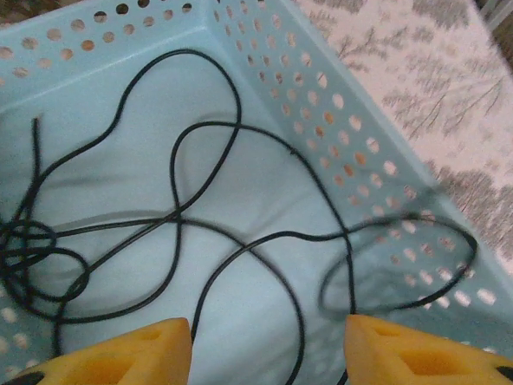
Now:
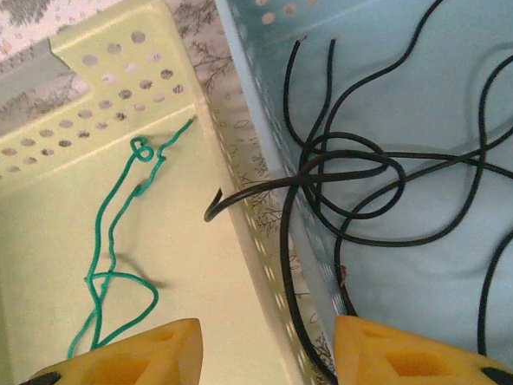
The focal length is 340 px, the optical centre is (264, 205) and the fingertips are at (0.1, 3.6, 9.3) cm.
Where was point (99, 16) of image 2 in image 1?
out of view
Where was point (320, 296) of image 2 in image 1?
out of view
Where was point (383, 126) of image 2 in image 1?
[94, 197]
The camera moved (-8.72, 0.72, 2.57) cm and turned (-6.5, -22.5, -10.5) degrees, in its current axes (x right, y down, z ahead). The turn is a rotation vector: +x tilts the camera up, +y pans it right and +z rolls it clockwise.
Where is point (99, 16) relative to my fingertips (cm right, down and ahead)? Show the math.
Match in image 1: out of view, so can't triangulate
Estimated depth ≈ 16.8 cm
Right of the camera ≈ -8.3 cm
Down from the camera ≈ -9.5 cm
From the fingertips = (right, down, depth) − fingertips = (-8.3, -9.5, 16.8) − (0.1, 3.6, 9.3) = (-8.4, -13.1, 7.5) cm
If I closed now, would that point be between the fingertips? no
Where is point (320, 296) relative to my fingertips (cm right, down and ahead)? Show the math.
Match in image 1: out of view, so can't triangulate
Estimated depth ≈ 11.9 cm
Right of the camera = (x − centre x) × depth / focal length = (320 − 264) × 11.9 / 340 = 2.0 cm
Down from the camera = (y − centre y) × depth / focal length = (296 − 205) × 11.9 / 340 = 3.2 cm
From the fingertips = (right, down, depth) − fingertips = (2.0, 3.2, 11.9) − (0.1, 3.6, 9.3) = (1.9, -0.4, 2.6) cm
If I closed now, would that point be between the fingertips? no
